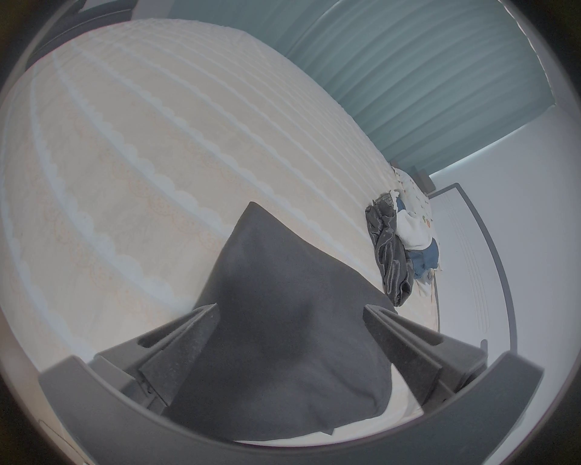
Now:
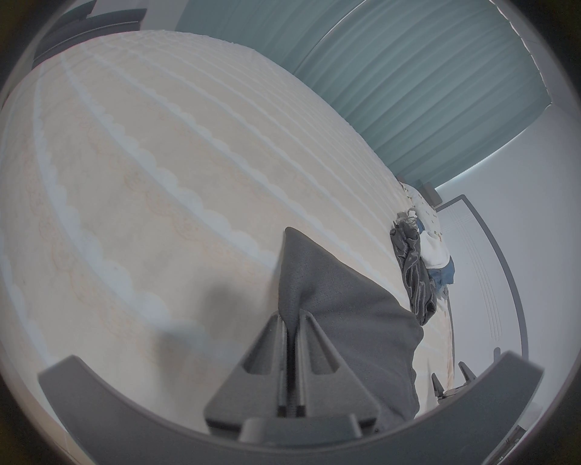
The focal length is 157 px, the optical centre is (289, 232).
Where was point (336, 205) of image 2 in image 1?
[296, 175]
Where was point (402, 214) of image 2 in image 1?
[385, 195]
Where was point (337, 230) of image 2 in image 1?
[292, 198]
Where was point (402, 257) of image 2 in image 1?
[376, 234]
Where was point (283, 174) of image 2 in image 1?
[238, 145]
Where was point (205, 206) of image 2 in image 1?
[158, 171]
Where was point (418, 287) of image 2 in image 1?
[391, 265]
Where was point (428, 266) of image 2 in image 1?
[406, 246]
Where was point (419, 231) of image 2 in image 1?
[398, 209]
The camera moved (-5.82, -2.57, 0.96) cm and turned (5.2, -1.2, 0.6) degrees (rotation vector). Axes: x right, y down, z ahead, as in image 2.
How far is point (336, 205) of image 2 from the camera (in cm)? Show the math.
In image 1: (296, 175)
Lens distortion: small
With the camera's turn undone = (296, 175) rotated by (-5.2, 1.2, -0.6) degrees = (299, 191)
Shift in x = 299 - 336 = -37 px
Pixels from centre = 299 - 289 = 10 px
Depth = (focal length * move right - pixels from centre * move ahead) / shift = (157 * (-5.82) - 10 * 0.96) / (-37) = (-913.74 - 9.6) / (-37) = -923.34 / (-37) = 25.0 cm
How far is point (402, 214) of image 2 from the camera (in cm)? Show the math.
In image 1: (385, 195)
Lens distortion: too large to triangulate
Depth: about 49.3 cm
